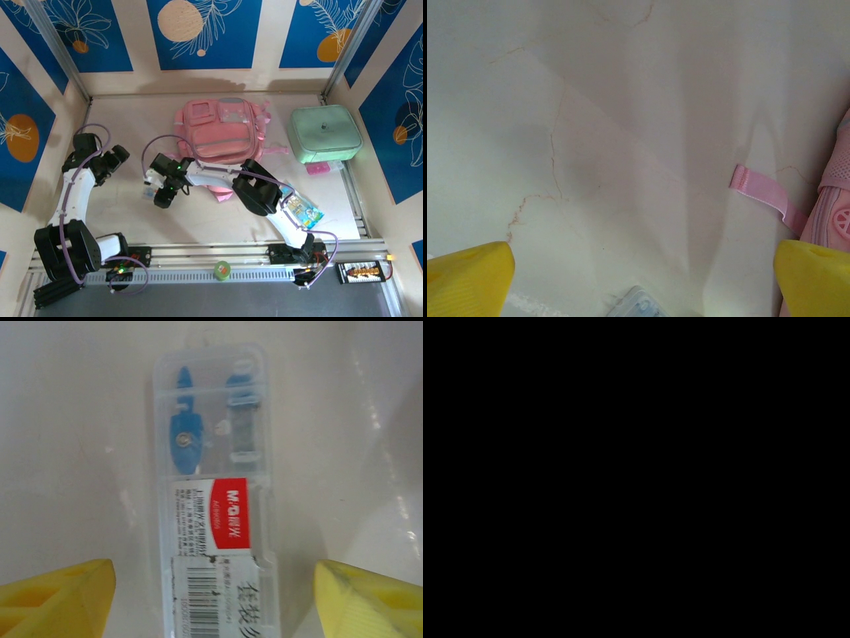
[request] What's the depth to the strap at (761, 194)? Give it in inches. Answer in a sentence.
[reply] The picture puts the strap at (761, 194) at a depth of 10.5 in.
[request] Looking at the image, is the strap at (761, 194) situated on the gripper's left or right? Answer in a sentence.
[reply] For alignment with the strap at (761, 194), the direction of travel is right.
